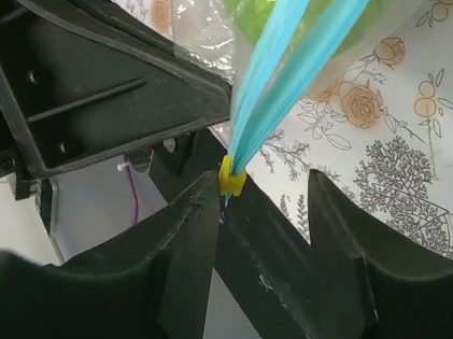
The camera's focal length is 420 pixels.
I'd like the distance from the camera to the small yellow slider located at (231, 177). Report lengths in cm. Just the number.
Answer:
14.2
Is the small yellow slider located at (231, 177) to your left, gripper-wise?
Answer:
yes
